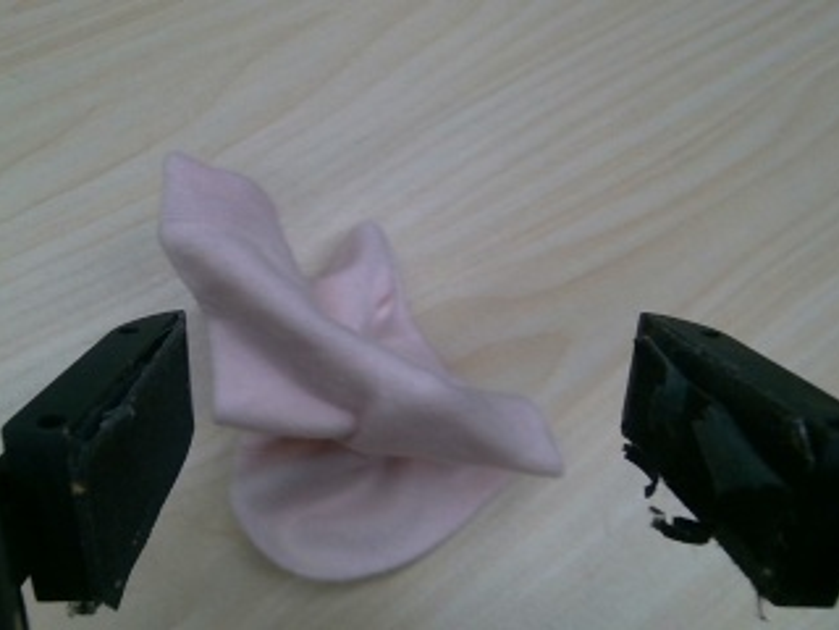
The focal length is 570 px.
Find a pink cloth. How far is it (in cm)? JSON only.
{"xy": [384, 447], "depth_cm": 13.0}
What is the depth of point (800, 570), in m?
0.065
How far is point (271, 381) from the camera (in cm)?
12.7
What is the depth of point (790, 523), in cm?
6.5
